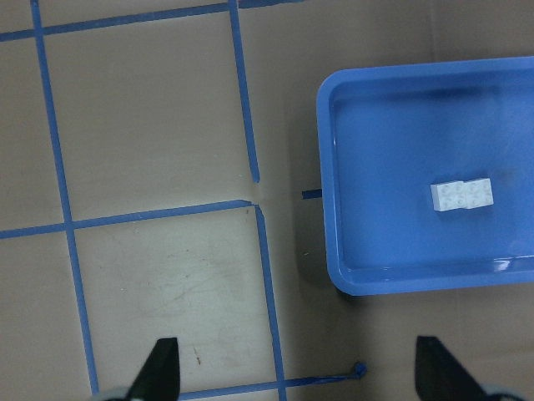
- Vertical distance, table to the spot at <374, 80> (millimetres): 31
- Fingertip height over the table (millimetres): 328
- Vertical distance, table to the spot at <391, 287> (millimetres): 32
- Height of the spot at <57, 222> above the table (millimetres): 0
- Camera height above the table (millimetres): 485
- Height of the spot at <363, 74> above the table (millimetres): 33
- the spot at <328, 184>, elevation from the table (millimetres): 33
